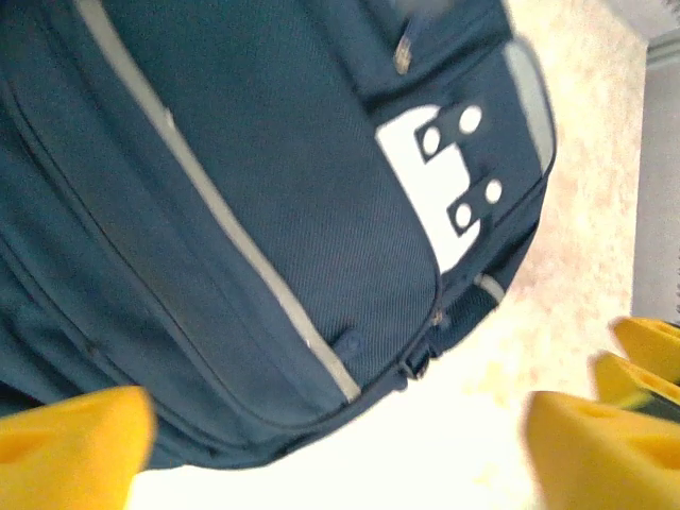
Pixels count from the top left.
For this image, determine the depth of the point at 377,316. No need to be exact. Answer: 25 cm, roughly.
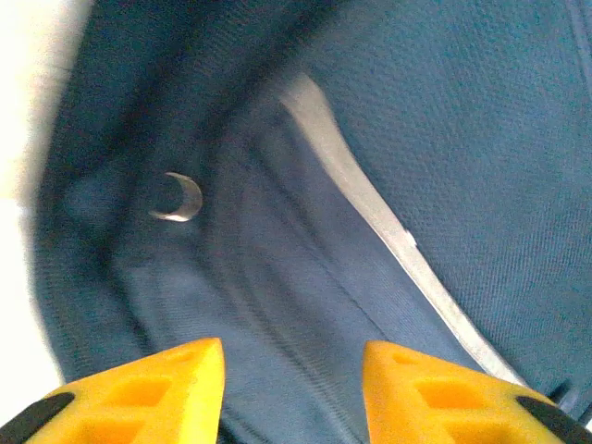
For this image, determine the depth of the point at 395,403. No need to be exact. Answer: 7 cm, roughly.
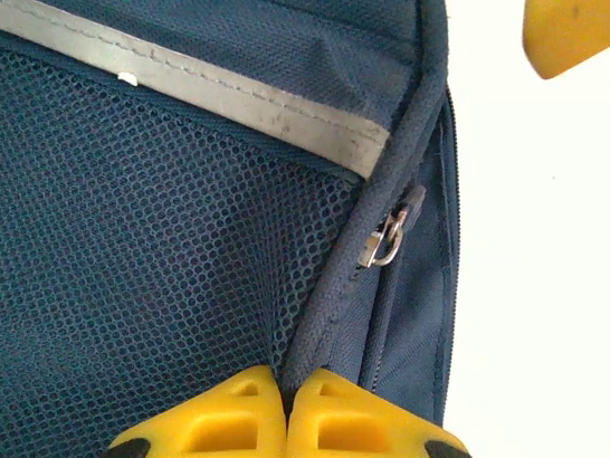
For this image, determine the depth of the point at 258,174. No need to be exact. Answer: 9 cm, roughly.
